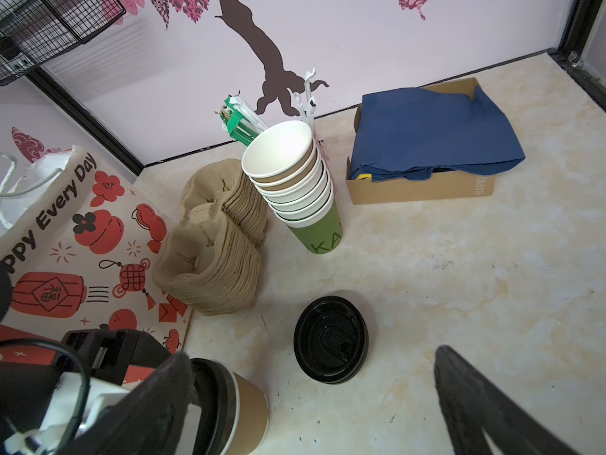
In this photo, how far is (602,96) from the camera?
1.290ft

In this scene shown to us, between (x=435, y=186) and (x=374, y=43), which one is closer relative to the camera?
(x=435, y=186)

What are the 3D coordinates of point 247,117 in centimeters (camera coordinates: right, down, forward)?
(-8.4, -15.7, 38.9)

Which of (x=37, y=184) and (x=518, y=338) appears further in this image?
(x=37, y=184)

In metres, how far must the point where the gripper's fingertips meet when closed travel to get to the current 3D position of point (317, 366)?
0.23

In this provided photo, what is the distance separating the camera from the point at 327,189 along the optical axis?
0.32 metres

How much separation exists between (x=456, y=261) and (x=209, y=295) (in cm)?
32.3

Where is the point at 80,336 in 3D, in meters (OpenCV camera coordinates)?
(-0.165, 0.075, 0.199)

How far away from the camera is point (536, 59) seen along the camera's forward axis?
1.547 ft

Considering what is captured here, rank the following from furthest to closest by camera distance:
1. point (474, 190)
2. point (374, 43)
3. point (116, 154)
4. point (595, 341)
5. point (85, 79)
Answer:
point (116, 154), point (85, 79), point (374, 43), point (474, 190), point (595, 341)

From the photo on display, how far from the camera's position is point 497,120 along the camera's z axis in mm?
345

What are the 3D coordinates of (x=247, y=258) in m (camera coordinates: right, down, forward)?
(-0.078, 0.040, 0.368)

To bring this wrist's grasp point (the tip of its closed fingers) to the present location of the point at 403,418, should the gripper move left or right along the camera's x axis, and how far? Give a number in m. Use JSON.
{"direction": "right", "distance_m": 0.101}

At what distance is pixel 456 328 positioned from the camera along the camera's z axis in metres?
0.29

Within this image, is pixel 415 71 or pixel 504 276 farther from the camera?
pixel 415 71

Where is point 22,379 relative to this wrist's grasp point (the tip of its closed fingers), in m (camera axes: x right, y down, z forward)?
(-0.170, 0.036, 0.064)

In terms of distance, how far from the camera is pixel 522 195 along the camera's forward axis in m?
0.34

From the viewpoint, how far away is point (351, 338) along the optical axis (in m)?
0.31

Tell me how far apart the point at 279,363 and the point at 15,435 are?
245 millimetres

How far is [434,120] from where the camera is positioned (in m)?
0.41

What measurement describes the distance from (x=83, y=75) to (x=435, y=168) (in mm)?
906

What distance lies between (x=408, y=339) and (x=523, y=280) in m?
0.15

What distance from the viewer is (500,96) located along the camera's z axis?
0.45m

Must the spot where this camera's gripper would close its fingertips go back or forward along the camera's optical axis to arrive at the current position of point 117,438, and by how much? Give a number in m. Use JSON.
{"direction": "back", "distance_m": 0.031}

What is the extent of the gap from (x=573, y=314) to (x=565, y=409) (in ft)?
0.29

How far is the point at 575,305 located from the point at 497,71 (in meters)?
0.45

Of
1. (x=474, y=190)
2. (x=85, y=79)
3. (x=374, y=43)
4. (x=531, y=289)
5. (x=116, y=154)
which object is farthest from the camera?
(x=116, y=154)
